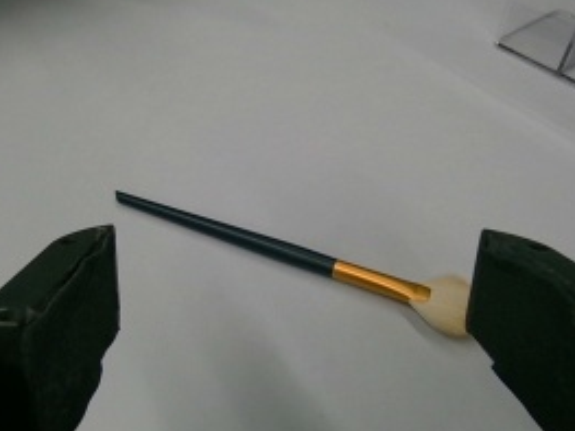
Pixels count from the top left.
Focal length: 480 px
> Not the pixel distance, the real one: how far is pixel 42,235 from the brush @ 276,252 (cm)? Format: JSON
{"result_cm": 10.9}
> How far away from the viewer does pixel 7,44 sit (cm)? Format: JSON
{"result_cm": 32.2}
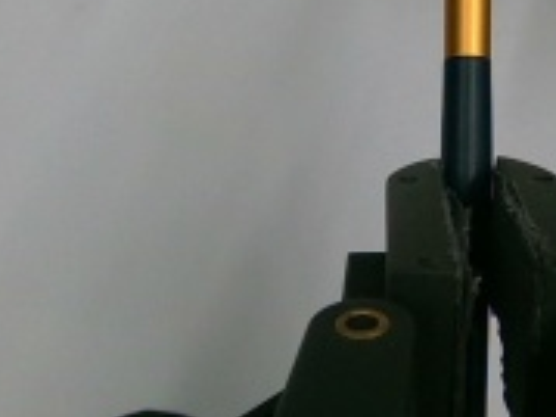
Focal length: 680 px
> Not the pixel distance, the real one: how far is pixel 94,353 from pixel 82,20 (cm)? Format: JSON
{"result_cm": 11.6}
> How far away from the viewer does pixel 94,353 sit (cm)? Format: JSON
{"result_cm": 21.5}
